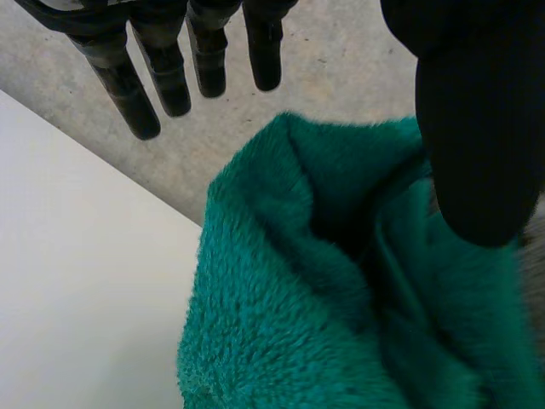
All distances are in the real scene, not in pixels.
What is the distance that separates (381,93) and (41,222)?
18.06 inches

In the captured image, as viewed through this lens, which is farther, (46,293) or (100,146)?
(100,146)

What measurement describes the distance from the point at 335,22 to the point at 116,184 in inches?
14.49

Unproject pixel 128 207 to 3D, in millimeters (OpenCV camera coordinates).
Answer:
(-189, 0, 433)

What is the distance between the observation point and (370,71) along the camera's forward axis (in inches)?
18.24

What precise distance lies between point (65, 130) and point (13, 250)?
0.645 ft

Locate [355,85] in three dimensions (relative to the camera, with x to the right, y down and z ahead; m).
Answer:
(0.115, -0.171, 0.467)

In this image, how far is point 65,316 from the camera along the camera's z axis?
1.051 feet

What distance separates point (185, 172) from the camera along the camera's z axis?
481 millimetres

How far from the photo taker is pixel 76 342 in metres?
0.312

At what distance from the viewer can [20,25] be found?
0.430 metres

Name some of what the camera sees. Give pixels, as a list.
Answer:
- green fleece [324, 298]

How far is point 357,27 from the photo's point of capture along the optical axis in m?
0.451

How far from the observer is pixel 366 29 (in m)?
0.452

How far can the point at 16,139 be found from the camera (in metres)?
0.414

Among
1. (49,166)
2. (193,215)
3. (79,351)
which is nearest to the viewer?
(79,351)

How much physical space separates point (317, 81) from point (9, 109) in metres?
0.408
